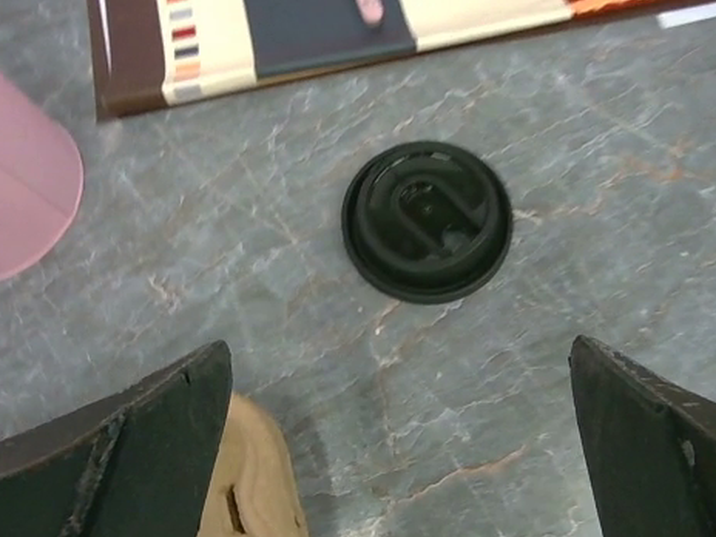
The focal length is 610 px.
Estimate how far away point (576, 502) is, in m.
0.278
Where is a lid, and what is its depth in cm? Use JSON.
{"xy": [426, 209], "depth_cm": 30.4}
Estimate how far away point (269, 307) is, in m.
0.308
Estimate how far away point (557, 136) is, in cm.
33.5
